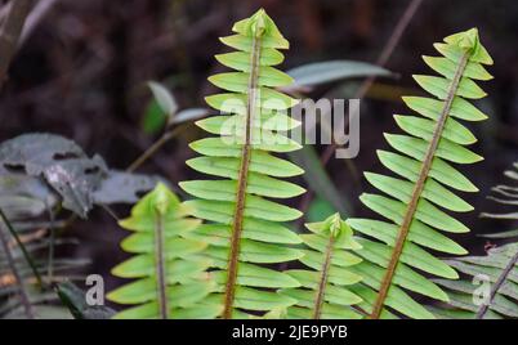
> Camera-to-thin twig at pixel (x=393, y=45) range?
112 centimeters
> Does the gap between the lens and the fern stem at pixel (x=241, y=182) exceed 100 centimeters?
No
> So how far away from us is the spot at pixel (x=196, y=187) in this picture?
71 centimeters
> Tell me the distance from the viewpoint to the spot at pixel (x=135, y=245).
62 centimeters
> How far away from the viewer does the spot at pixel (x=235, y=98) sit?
71 centimeters
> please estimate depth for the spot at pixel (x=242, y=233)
71 centimeters
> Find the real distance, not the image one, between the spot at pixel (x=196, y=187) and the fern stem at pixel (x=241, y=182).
3 centimeters
